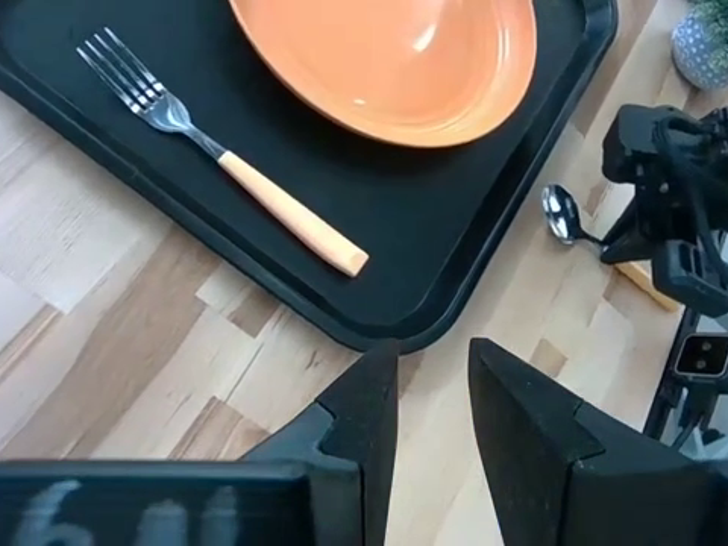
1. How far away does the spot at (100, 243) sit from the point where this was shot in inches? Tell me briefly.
About 11.2 inches from the camera.
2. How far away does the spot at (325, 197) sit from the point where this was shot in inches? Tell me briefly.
About 13.3 inches from the camera.
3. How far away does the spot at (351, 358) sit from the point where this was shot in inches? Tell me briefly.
About 12.9 inches from the camera.
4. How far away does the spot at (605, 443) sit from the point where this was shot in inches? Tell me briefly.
About 2.4 inches from the camera.
